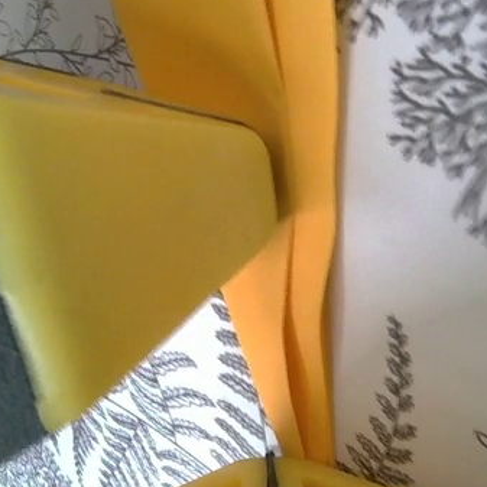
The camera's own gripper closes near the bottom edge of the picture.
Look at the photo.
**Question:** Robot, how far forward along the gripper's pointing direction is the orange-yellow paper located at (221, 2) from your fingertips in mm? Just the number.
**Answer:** 16

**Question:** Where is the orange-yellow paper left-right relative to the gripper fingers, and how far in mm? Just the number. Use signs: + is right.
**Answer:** -7

